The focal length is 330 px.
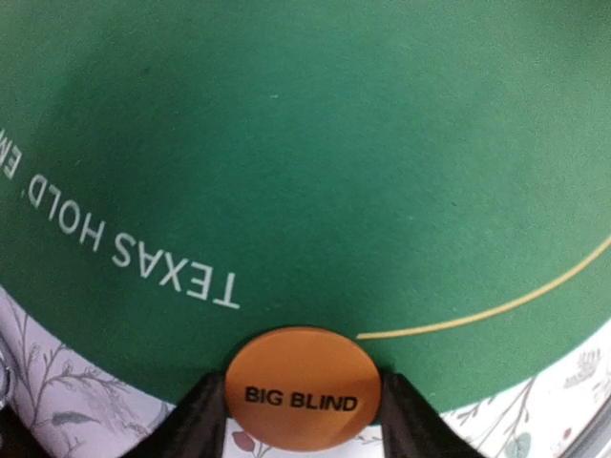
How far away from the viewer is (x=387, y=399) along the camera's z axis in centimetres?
8.2

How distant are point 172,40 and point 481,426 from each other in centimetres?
17.6

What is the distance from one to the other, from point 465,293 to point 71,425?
16.9cm

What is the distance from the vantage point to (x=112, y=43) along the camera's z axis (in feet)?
0.27

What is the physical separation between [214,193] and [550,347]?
0.13 m

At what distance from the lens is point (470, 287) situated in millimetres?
91

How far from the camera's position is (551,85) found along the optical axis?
8.3 centimetres

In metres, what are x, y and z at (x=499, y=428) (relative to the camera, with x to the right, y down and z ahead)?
(0.082, 0.085, 0.099)

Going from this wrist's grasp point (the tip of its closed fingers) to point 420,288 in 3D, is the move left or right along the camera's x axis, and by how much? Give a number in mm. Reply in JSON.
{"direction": "right", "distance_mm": 35}

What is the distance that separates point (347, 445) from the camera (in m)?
0.10

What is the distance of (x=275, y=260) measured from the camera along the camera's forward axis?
0.09m

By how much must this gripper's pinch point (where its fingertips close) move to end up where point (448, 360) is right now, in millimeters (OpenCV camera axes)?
(48, -7, 0)

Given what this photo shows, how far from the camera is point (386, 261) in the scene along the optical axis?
0.09 m

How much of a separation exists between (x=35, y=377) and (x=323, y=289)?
0.433 feet

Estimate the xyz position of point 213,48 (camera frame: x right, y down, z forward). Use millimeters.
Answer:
(-26, -51, 82)

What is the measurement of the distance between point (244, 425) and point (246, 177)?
0.07 metres

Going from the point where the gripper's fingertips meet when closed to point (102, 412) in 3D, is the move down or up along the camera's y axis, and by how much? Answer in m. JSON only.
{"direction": "down", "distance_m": 0.024}

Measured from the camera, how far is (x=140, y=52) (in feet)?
0.27

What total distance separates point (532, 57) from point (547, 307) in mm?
88

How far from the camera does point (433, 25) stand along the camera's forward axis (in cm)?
8.1

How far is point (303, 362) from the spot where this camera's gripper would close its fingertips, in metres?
0.01

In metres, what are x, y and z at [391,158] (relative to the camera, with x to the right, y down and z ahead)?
(0.025, -0.018, 0.086)
